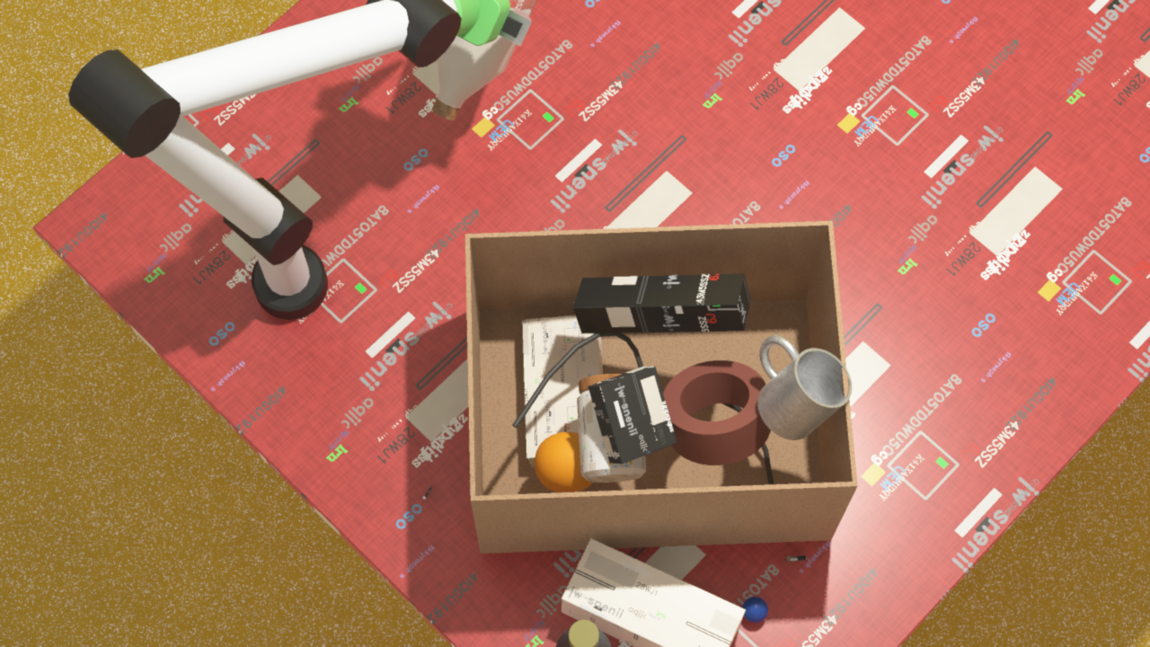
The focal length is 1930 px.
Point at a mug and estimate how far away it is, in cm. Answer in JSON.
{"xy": [800, 390], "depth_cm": 199.7}
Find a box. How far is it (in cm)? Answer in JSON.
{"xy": [632, 414], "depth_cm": 204.4}
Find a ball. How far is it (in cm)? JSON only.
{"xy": [755, 609], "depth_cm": 213.9}
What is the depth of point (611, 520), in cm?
208.0
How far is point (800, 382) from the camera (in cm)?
200.0
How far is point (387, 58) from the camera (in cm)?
241.9
